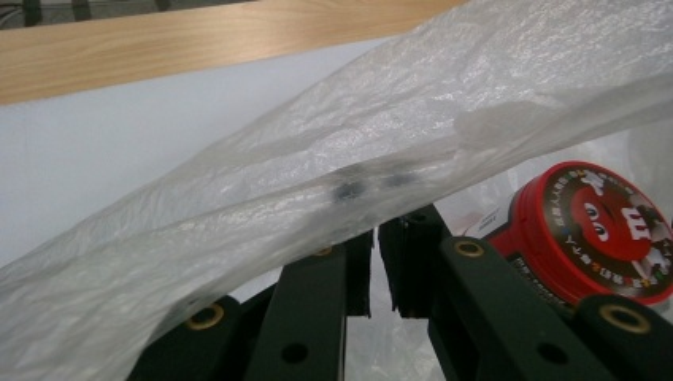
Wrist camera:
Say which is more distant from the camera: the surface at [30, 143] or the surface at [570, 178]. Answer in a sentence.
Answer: Looking at the surface at [30, 143] and the surface at [570, 178], the one further back is the surface at [30, 143].
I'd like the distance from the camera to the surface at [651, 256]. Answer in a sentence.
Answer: The camera sees the surface at [651, 256] at a depth of 14 cm.
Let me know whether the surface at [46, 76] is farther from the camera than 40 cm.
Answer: No
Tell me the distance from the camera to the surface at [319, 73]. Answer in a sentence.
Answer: The surface at [319, 73] has a depth from the camera of 26 cm.
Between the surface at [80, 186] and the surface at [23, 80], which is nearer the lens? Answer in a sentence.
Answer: Between the surface at [23, 80] and the surface at [80, 186], the one more in the foreground is the surface at [80, 186].
